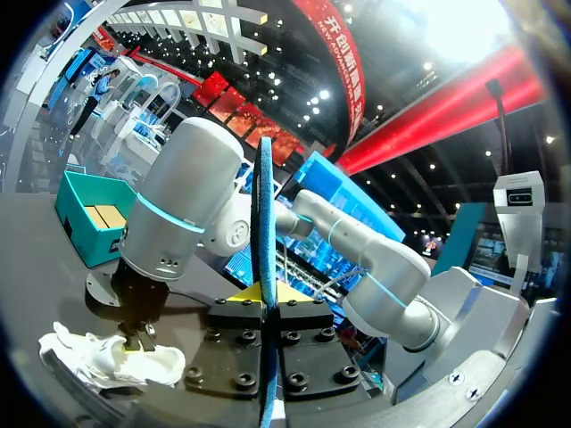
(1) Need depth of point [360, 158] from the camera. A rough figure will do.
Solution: Around 4.7 m.
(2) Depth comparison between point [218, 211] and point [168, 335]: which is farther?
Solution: Point [168, 335].
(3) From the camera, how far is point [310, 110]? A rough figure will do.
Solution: Around 5.0 m.
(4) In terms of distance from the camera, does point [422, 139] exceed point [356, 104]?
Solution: No.
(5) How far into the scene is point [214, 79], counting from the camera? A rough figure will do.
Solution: Around 5.2 m.
